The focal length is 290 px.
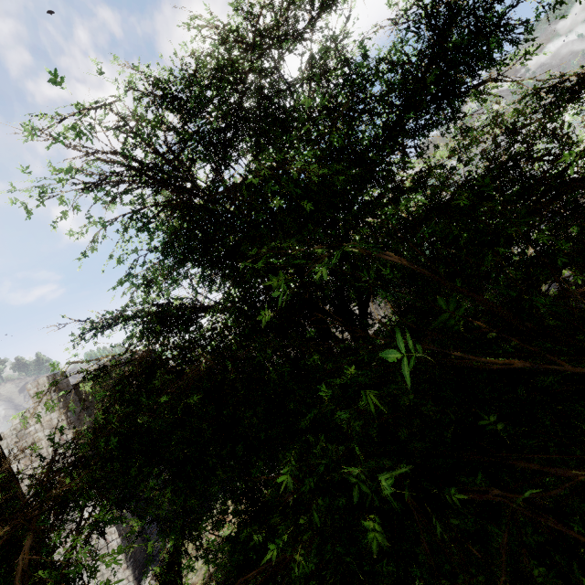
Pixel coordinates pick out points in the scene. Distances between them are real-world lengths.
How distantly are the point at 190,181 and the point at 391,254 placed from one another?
207 centimetres

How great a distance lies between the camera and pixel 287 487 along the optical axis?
206 cm

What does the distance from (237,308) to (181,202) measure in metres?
2.70

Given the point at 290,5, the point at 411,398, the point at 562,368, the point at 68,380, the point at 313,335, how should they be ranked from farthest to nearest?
the point at 68,380, the point at 290,5, the point at 313,335, the point at 411,398, the point at 562,368

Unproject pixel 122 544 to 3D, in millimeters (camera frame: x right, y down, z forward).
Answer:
(-9135, 13566, 15758)

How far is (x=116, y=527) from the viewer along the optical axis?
52.1 ft

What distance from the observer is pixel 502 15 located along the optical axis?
301cm

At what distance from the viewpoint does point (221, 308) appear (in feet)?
19.5

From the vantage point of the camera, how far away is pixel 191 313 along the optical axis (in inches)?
248

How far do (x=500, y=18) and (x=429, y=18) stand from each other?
102 cm

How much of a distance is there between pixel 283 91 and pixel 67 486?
15.9 feet

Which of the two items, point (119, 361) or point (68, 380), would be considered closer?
point (119, 361)

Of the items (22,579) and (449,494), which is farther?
(22,579)

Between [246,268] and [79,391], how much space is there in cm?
2010

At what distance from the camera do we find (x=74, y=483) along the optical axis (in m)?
2.35

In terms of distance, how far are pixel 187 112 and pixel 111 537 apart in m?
21.4

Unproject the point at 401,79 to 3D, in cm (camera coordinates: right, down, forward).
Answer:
(118, -231, 316)

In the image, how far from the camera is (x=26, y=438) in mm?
16469

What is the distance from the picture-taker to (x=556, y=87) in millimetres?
4965

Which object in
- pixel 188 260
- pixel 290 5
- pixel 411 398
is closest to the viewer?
pixel 411 398

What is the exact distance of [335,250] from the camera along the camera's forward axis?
1323 mm

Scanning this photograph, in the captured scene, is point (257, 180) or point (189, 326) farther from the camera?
point (189, 326)

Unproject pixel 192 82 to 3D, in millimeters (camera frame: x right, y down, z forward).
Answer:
(-1240, -2598, 3623)
